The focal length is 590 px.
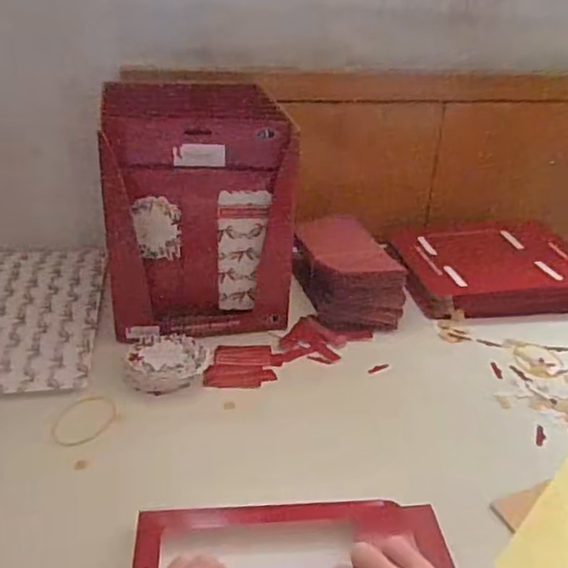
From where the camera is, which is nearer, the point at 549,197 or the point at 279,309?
the point at 279,309

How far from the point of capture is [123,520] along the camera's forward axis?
0.482m

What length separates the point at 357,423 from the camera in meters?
0.595

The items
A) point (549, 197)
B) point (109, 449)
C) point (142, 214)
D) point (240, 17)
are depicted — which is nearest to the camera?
point (109, 449)

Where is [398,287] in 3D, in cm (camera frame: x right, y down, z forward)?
(14.2, 0.5, 72.5)

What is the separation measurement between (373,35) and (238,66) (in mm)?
196

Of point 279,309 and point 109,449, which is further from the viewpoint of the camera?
point 279,309

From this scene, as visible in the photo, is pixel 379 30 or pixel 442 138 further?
pixel 442 138

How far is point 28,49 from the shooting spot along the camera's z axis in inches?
29.99

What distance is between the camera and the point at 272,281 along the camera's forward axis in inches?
26.91

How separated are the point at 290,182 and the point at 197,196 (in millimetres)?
103

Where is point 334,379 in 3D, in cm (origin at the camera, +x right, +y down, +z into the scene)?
(5.5, 10.4, 63.3)

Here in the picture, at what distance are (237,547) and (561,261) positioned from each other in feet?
1.970

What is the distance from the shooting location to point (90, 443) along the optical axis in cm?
53.4

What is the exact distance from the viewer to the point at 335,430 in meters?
0.589

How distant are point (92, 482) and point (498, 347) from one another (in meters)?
0.476

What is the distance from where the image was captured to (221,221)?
25.62 inches

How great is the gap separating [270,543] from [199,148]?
1.299 ft

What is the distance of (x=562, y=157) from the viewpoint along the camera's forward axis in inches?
39.19

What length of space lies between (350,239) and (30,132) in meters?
0.468

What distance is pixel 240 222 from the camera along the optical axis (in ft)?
2.146

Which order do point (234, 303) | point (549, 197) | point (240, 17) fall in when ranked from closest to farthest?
point (234, 303)
point (240, 17)
point (549, 197)

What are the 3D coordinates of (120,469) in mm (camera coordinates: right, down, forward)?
(-145, 164, 519)
